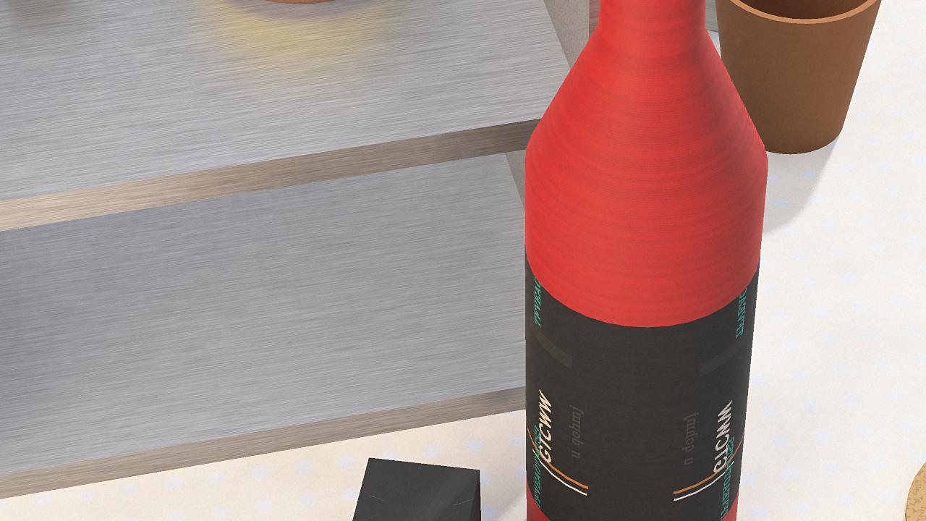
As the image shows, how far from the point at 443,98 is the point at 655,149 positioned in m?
0.14

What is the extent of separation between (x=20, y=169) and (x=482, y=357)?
208 millimetres

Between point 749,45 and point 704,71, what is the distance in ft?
0.94

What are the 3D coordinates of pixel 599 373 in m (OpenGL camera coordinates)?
(0.044, -0.036, -0.746)

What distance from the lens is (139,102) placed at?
818 mm

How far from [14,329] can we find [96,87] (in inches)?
5.65

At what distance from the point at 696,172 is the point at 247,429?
0.26 m

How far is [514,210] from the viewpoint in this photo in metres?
0.97

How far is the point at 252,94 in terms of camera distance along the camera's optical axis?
82.0cm

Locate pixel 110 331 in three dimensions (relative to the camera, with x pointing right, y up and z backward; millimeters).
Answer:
(-140, -28, -925)

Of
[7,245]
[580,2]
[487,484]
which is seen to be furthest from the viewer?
[7,245]

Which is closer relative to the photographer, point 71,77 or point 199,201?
point 71,77

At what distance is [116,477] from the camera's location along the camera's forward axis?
88.5 cm

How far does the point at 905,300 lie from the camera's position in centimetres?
94.6

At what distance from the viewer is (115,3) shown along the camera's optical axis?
860mm

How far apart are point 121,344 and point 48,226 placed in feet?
0.26

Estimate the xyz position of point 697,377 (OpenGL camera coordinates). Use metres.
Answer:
(0.075, -0.038, -0.748)

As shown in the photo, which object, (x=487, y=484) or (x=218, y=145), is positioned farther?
(x=487, y=484)

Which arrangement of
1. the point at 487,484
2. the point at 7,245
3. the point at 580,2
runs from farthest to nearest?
the point at 7,245
the point at 487,484
the point at 580,2

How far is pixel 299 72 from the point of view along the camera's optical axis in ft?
2.72

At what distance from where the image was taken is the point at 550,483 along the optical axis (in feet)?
2.62

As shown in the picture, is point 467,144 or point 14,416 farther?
point 14,416

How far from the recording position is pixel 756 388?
0.91 meters
